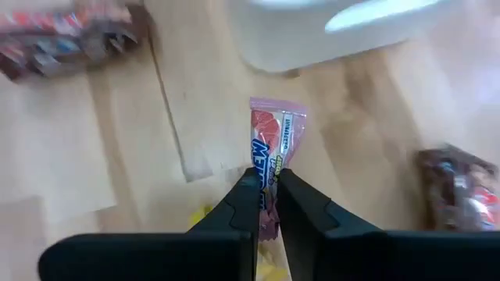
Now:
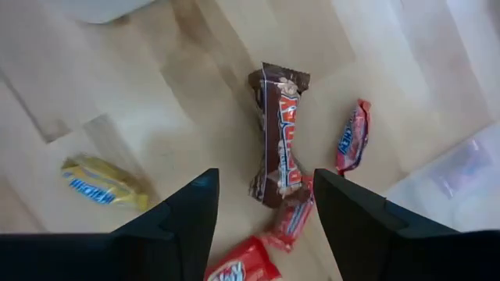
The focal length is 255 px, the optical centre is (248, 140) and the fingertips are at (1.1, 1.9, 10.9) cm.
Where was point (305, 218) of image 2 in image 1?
out of view
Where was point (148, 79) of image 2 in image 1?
[306, 138]
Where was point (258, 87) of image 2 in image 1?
[435, 168]
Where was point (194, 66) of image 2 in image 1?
[356, 132]
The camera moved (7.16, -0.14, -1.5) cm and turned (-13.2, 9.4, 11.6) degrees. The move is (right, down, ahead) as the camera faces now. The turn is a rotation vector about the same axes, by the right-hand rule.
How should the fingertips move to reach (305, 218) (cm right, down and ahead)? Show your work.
In image 1: out of view, so can't triangulate
Depth ~ 18.5 cm
Right of the camera = (x - centre x) * depth / focal length = (305 - 248) * 18.5 / 255 = 4.1 cm
Down from the camera = (y - centre y) * depth / focal length = (218 - 140) * 18.5 / 255 = 5.7 cm
From the fingertips = (right, down, depth) - fingertips = (4.1, 5.7, 18.5) - (1.1, 1.9, 10.9) = (3.0, 3.8, 7.6) cm
Is that point where the fingertips would close? no
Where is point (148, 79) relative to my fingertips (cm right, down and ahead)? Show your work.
In image 1: (306, 138)
Lens distortion: small
With the camera's turn undone = (306, 138) rotated by (13.2, -9.4, -11.6) degrees = (257, 71)
Parallax in x = 257 - 148 = 109 px
Pixels from centre = 257 - 248 = 9 px
Depth = (focal length * move right - pixels from centre * move ahead) / parallax = (255 * 7.16 - 9 * (-1.5)) / 109 = (1825.8 - (-13.5)) / 109 = 1839.3 / 109 = 16.9 cm
Right of the camera = (x - centre x) * depth / focal length = (148 - 248) * 16.9 / 255 = -6.6 cm
Down from the camera = (y - centre y) * depth / focal length = (79 - 140) * 16.9 / 255 = -4.0 cm
From the fingertips = (right, down, depth) - fingertips = (-6.6, -4.0, 16.9) - (1.1, 1.9, 10.9) = (-7.7, -5.9, 6.0) cm
Is that point where the fingertips would close? no
